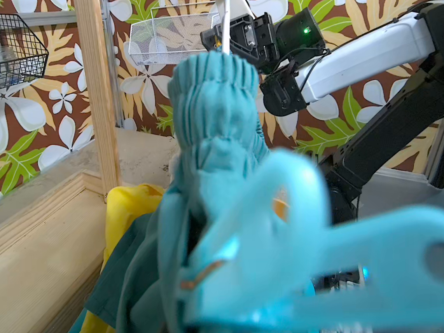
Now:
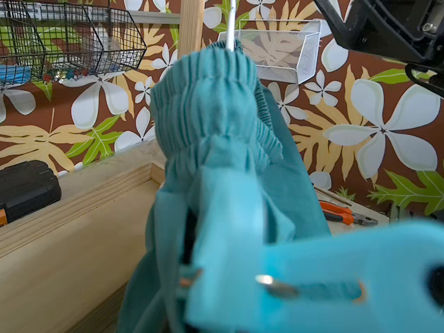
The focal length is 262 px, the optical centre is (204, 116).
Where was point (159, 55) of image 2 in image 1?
[72, 58]
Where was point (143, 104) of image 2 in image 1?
[64, 113]
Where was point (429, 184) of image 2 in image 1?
[335, 129]
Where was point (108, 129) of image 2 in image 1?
[26, 149]
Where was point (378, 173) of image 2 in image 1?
[297, 129]
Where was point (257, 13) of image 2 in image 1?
[166, 0]
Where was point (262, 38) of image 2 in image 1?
[176, 24]
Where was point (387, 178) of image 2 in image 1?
[304, 132]
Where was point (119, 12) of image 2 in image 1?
[9, 17]
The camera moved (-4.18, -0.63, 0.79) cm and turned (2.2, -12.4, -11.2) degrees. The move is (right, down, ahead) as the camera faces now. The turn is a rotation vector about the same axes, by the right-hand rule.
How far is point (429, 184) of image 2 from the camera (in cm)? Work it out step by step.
Match in image 1: (335, 129)
Lens distortion: small, but non-square pixels can throw off triangulation
Estimated depth: about 64.9 cm
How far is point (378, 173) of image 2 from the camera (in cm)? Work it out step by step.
Match in image 1: (297, 129)
Lens distortion: small
Corrected for the turn = (297, 129) rotated by (-2.2, 12.4, 11.2) degrees = (361, 167)
Parallax in x = 361 - 378 = -17 px
Pixels from centre = 361 - 204 = 157 px
Depth = (focal length * move right - pixels from centre * move ahead) / parallax = (262 * (-4.18) - 157 * 0.79) / (-17) = (-1095.16 - 124.03) / (-17) = -1219.19 / (-17) = 71.7 cm
